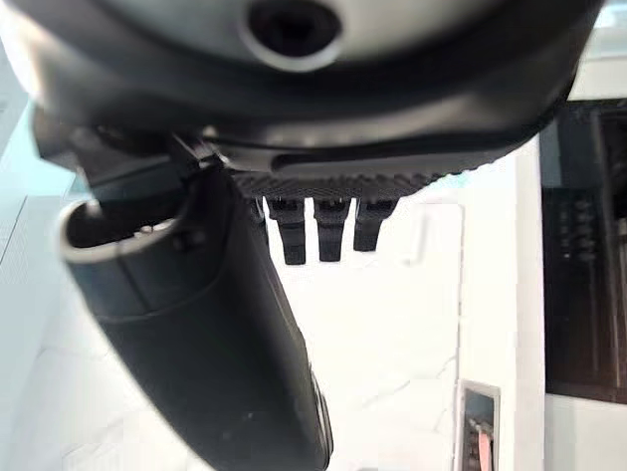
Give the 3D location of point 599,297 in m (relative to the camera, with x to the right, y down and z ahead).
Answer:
(0.460, 0.099, 0.478)

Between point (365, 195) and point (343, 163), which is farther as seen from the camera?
point (365, 195)

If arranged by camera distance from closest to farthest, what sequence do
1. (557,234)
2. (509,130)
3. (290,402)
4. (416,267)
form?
(509,130) → (290,402) → (557,234) → (416,267)

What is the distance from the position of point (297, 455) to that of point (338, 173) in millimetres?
81

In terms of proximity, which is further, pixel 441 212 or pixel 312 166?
pixel 441 212

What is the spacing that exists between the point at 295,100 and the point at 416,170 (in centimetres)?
3.2

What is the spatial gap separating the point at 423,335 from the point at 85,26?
0.749m

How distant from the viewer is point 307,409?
87 millimetres

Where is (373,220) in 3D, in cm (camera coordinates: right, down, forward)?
(2.6, -0.6, 13.1)

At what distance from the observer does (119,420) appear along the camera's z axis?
2.553 ft

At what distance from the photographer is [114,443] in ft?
2.489

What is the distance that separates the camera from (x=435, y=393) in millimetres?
635

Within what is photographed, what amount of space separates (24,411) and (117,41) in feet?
4.243

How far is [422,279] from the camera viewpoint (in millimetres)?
730

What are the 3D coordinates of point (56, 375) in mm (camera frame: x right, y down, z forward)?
(-762, 416, 875)

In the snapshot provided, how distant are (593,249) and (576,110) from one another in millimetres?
279

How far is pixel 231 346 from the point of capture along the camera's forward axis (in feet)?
0.206

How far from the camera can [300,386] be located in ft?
0.272

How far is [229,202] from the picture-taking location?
62mm

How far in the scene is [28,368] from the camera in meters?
0.907

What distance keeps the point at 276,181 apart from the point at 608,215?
2.215 ft

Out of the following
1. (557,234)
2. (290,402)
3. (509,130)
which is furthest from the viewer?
(557,234)
